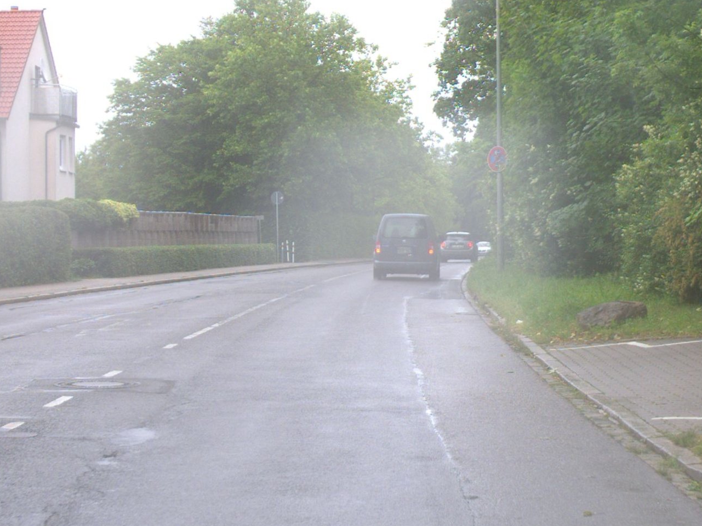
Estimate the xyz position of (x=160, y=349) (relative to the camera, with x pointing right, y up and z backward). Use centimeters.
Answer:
(-220, -99, -2171)

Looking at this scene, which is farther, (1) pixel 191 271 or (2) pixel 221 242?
(2) pixel 221 242

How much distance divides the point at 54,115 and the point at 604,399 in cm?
5701

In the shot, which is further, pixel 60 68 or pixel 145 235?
pixel 60 68

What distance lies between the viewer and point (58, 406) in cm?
1515

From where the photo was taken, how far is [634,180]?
3148 centimetres

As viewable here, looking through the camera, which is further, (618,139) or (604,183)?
(604,183)

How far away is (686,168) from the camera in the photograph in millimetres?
26269

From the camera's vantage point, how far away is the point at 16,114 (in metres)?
67.2

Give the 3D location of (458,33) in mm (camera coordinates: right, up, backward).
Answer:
(4327, 9146, -75151)

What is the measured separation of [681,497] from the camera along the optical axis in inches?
417

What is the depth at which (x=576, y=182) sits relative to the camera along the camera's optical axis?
1442 inches

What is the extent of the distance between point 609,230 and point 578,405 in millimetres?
16299

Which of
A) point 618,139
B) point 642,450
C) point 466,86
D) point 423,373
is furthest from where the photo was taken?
point 466,86

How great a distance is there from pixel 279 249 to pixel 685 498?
69.5 m

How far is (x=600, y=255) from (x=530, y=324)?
10094 mm

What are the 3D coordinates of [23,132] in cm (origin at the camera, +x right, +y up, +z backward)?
(-1177, 466, -6760)

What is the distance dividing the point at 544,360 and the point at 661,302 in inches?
242

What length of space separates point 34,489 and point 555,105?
2764 cm

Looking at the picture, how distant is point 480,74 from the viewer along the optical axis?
225ft

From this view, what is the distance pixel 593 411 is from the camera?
15570 millimetres

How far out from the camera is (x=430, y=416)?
1489cm

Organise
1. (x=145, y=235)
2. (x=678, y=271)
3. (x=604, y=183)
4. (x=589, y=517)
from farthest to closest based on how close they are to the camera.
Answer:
(x=145, y=235) → (x=604, y=183) → (x=678, y=271) → (x=589, y=517)
